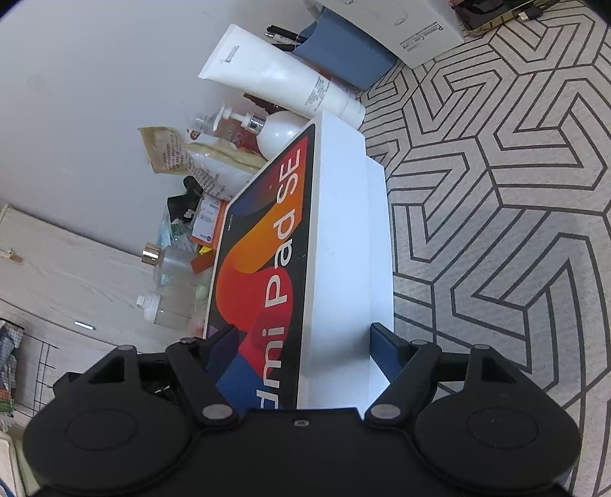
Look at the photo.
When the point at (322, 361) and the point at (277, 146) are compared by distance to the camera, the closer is the point at (322, 361).
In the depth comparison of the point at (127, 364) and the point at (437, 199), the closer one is the point at (127, 364).
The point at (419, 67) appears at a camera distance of 218 mm.
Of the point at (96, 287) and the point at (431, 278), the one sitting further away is the point at (96, 287).
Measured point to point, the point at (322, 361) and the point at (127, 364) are 78 mm apart.
